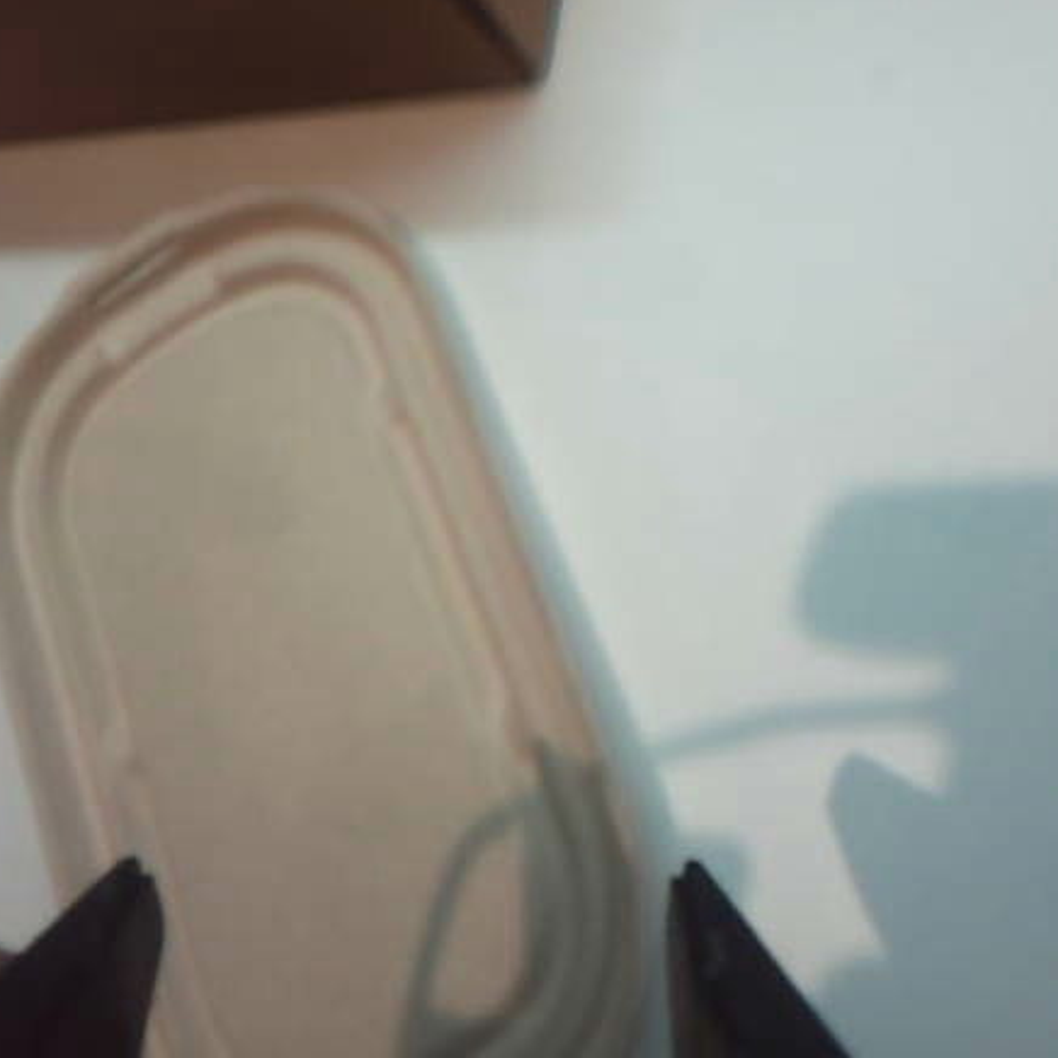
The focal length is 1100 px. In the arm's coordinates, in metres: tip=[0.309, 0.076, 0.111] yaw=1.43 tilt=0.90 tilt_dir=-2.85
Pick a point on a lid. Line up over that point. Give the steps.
Lid: pixel (292, 675)
Spot straight below the gripper: (740, 838)
Offset right in the image ~ -0.089 m
Offset up in the image ~ 0.026 m
Image right, in the arm's axes = (cos(yaw), sin(yaw)) = (cos(1.43), sin(1.43)) = (0.140, 0.990)
Image up, in the arm's axes = (-sin(yaw), cos(yaw)) = (-0.990, 0.140)
Move = offset right * image right + offset up * image up = -0.089 * (0.140, 0.990) + 0.026 * (-0.990, 0.140) = (-0.038, -0.084) m
New position = tip + move = (0.309, 0.076) + (-0.038, -0.084) = (0.271, -0.008) m
Distance to move = sqrt((-0.038)**2 + (-0.084)**2) = 0.092 m
Lined up already (within 0.02 m)? 0.092 >= 0.02, so no
